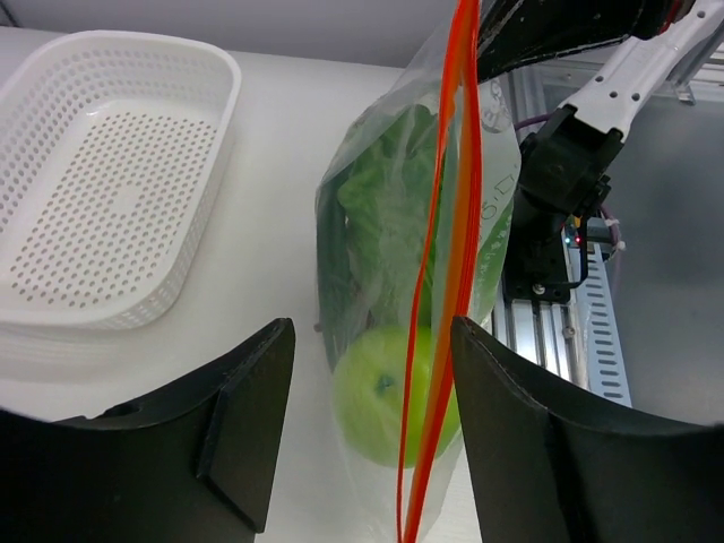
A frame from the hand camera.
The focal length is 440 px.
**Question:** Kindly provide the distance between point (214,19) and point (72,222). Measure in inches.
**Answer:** 14.2

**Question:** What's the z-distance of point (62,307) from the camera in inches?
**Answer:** 16.9

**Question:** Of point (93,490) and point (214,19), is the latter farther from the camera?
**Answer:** yes

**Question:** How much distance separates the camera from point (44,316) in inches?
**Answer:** 13.4

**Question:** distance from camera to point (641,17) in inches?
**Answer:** 6.9

